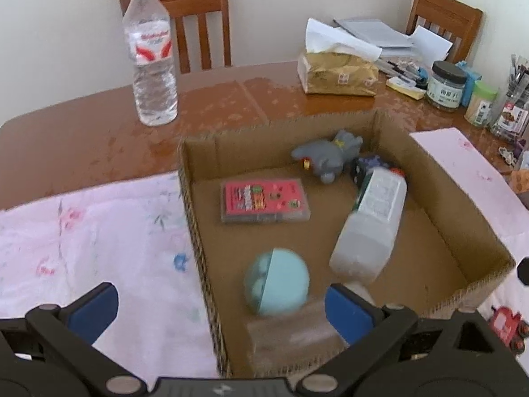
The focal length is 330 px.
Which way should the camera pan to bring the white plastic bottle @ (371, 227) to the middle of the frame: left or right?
right
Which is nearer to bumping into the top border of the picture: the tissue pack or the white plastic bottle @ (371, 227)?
the tissue pack
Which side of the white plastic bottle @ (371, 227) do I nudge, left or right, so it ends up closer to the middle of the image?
right
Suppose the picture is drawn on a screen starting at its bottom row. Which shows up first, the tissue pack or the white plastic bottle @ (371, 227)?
the white plastic bottle
